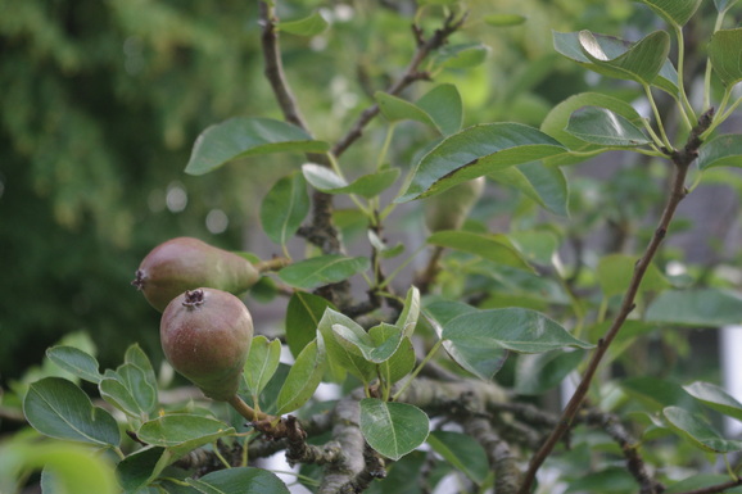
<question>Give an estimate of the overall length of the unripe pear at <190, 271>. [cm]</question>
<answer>5.9 cm</answer>
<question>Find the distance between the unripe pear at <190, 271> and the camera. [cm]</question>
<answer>58.0 cm</answer>
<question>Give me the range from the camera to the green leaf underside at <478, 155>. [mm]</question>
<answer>543 mm</answer>
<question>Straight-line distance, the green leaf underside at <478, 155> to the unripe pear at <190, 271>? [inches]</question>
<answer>6.1 in</answer>
